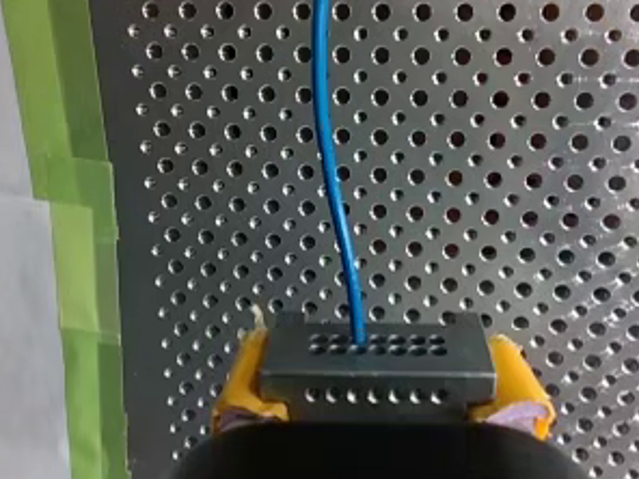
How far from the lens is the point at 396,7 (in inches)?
12.59

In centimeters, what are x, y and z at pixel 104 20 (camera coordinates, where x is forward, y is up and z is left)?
(35.5, 11.4, 11.2)

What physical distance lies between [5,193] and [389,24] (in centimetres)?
24.5

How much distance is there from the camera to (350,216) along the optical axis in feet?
1.168

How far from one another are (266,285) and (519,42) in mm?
189

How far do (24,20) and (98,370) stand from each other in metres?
0.209

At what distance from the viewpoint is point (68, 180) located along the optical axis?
38.8 centimetres

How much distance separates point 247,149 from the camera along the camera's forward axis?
35.9cm

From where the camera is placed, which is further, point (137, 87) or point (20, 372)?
point (20, 372)

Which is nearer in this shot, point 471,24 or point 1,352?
point 471,24

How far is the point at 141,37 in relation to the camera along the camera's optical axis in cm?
35.3

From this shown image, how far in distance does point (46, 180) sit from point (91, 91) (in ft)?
0.202

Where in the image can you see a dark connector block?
(378,361)

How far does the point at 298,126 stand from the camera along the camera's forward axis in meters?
0.348

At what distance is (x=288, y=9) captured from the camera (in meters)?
0.332

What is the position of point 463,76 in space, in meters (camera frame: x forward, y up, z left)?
(0.322, 0.081, -0.071)

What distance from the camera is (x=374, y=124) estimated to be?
33.8 centimetres

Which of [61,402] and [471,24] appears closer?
[471,24]

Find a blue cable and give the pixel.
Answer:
(333, 178)
